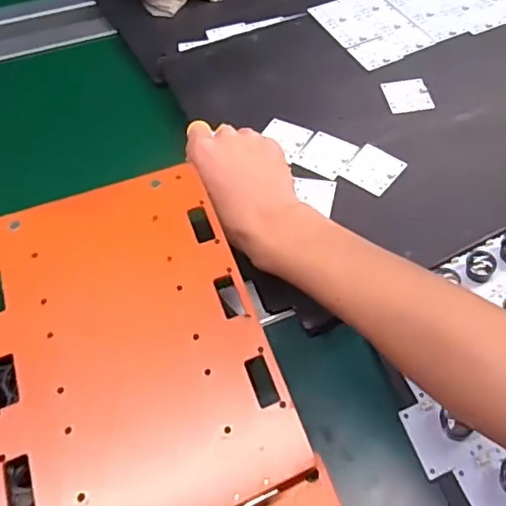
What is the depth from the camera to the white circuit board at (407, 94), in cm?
57.5
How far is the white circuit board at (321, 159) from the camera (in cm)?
52.6
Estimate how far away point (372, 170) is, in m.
0.512
